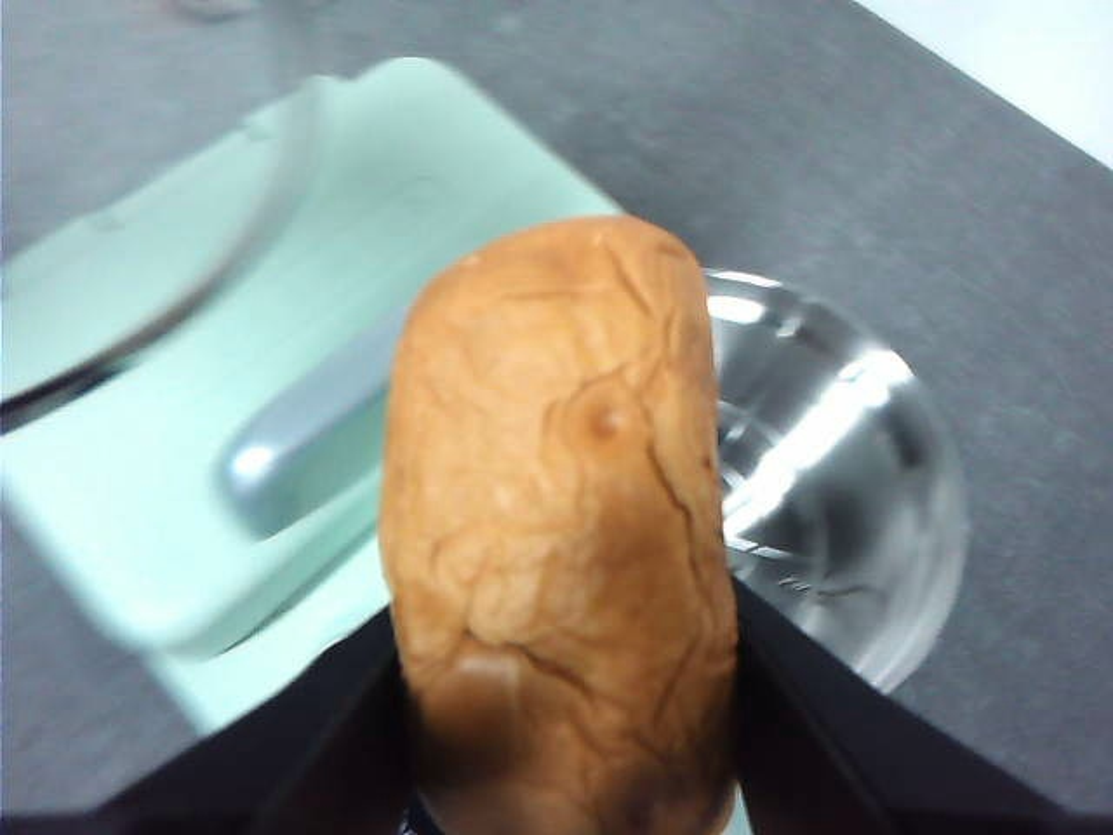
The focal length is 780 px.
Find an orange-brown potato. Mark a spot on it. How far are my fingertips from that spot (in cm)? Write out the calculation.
Where the fingertips would meet: pixel (576, 603), depth ≈ 12.3 cm
Orange-brown potato: pixel (557, 540), depth ≈ 8.7 cm
Ahead = object depth - fingertip depth = 8.7 - 12.3 = -3.6 cm
Right of the fingertips ≈ -0.2 cm
Down from the fingertips ≈ -1.6 cm
Total distance = sqrt(ahead^2 + right^2 + down^2) = sqrt((-3.6)^2 + (-0.2)^2 + (-1.6)^2) = 3.9 cm
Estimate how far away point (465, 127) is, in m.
0.354
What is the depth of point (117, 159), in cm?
43.7
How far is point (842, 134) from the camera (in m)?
0.488
